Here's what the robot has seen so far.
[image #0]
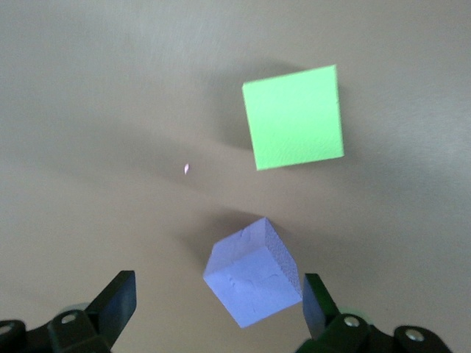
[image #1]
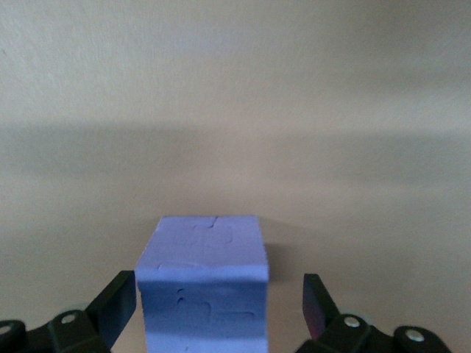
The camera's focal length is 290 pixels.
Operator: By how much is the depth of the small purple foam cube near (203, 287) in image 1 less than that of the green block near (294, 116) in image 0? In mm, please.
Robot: 72 millimeters
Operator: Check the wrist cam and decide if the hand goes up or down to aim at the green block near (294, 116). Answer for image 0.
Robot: Up
